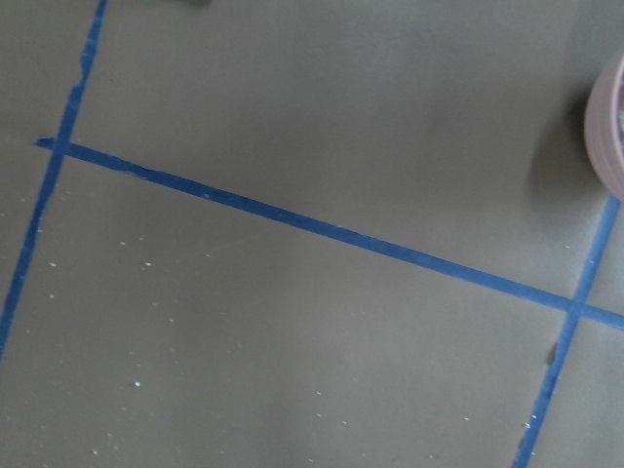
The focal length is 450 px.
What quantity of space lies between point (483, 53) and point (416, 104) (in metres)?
0.06

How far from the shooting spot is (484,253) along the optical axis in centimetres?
33.4

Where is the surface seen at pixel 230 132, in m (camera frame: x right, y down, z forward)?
(-0.060, -0.074, 0.330)

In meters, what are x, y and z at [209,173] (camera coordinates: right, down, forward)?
(-0.076, -0.044, 0.331)

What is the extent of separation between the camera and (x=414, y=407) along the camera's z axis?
1.110 feet

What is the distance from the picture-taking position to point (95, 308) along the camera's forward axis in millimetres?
335

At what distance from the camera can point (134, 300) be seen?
33.5 centimetres

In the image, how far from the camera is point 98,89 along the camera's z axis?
12.92 inches

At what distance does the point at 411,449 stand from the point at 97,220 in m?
0.29

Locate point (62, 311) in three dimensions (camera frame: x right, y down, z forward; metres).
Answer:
(-0.186, 0.059, 0.335)

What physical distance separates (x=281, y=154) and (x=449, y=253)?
0.14m

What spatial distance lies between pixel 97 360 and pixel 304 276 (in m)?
0.17

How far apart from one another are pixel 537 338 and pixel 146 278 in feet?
0.97

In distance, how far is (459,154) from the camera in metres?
0.33

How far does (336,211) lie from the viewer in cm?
33.2

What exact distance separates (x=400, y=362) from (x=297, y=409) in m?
0.08

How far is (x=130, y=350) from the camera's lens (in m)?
0.34

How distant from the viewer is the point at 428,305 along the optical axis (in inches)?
13.20
